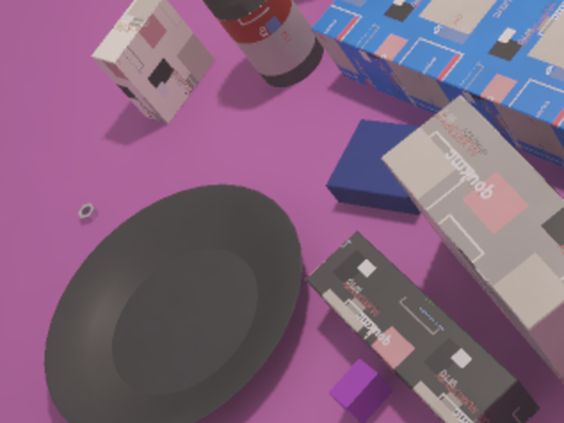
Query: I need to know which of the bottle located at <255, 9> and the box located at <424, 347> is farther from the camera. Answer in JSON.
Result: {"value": "bottle"}
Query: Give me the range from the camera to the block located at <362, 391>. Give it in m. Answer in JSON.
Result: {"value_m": 0.917}
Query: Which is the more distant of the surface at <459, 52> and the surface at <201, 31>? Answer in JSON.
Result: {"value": "surface at <201, 31>"}
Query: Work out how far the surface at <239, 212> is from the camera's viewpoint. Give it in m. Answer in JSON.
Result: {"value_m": 1.074}
